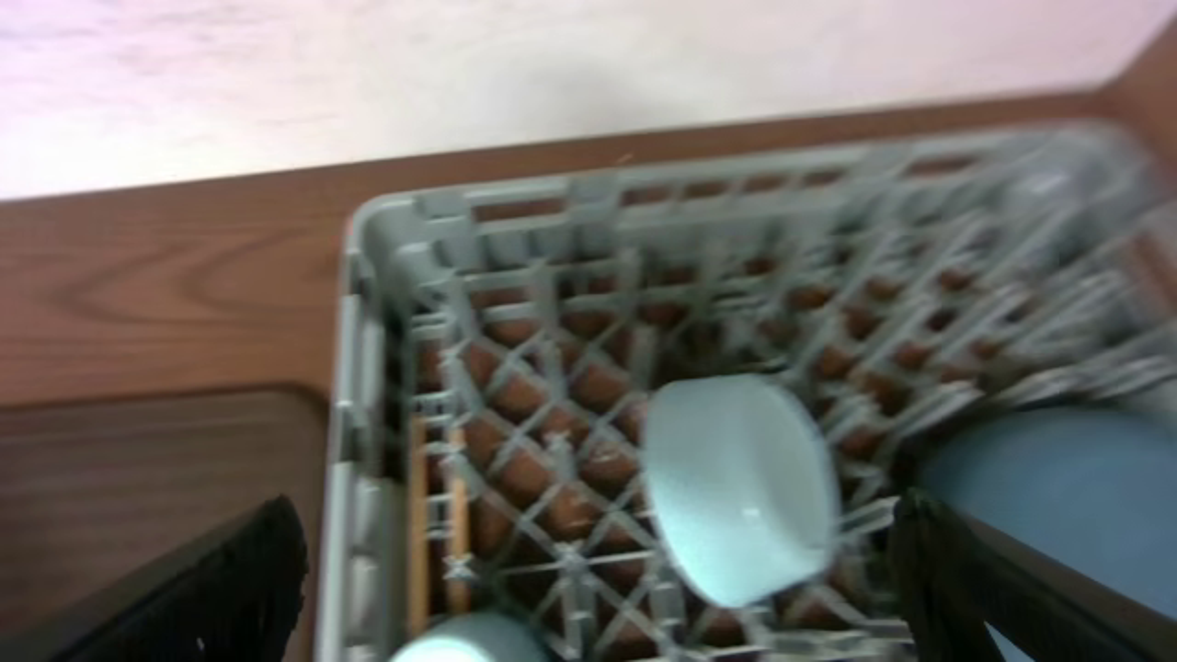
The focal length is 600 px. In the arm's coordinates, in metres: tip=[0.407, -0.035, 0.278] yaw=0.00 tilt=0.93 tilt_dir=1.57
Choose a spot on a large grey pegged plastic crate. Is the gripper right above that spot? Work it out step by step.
Large grey pegged plastic crate: at (889, 273)
Spot straight below the gripper: (587, 625)
Gap right in the image ≈ 0.213 m
Gap up in the image ≈ 0.223 m
Image right, in the arm's axes = (cos(yaw), sin(yaw)) = (cos(0.00), sin(0.00)) = (1.000, 0.000)
Image up, in the arm's axes = (-sin(yaw), cos(yaw)) = (0.000, 1.000)
Move = gap right · image right + gap up · image up = 0.213 · (1.000, 0.000) + 0.223 · (0.000, 1.000) = (0.213, 0.223) m
New position = tip + move = (0.407, -0.035) + (0.213, 0.223) = (0.620, 0.188) m
Length of the move = √(0.213² + 0.223²) = 0.308 m
Lined up (within 0.02 m)? 0.308 ≥ 0.02, so no
